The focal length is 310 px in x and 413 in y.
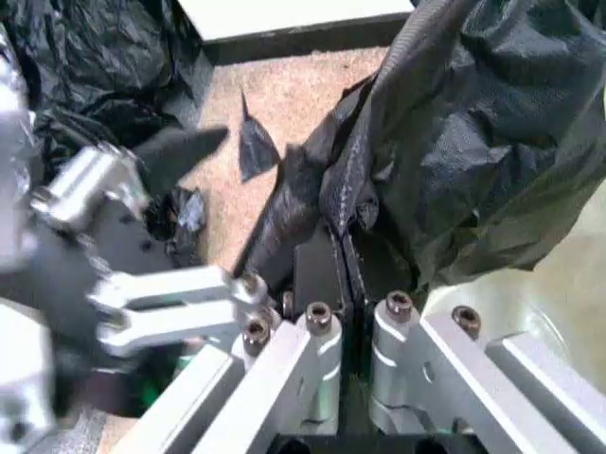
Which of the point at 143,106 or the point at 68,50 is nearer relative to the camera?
the point at 68,50

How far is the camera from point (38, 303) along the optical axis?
0.10 meters

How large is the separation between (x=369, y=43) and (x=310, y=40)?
0.12 meters

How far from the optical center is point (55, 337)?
9.9 centimetres

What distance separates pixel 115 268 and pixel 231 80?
657mm

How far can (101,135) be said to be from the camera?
0.61 meters

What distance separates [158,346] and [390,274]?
0.259 feet

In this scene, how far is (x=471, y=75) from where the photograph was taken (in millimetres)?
121

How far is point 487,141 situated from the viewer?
0.13 metres

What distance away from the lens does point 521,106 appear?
0.393 ft

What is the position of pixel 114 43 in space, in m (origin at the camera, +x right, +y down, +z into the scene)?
(-0.368, -0.273, 0.604)

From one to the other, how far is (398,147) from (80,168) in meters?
0.15

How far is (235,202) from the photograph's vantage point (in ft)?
1.99

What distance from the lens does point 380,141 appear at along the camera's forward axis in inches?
5.12

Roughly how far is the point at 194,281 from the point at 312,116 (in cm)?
51.8

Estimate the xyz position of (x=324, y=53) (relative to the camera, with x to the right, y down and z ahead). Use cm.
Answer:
(4.9, -26.7, 62.5)

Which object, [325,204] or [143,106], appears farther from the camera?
[143,106]

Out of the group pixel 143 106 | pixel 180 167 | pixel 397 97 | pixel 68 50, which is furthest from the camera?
pixel 143 106

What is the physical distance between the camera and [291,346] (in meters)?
0.07

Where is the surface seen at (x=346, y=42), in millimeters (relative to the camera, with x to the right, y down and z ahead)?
(89, -270, 594)

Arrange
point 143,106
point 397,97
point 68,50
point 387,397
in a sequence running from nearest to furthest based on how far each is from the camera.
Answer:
1. point 387,397
2. point 397,97
3. point 68,50
4. point 143,106

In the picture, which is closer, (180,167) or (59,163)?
(180,167)

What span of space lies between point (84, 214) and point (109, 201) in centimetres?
1.4
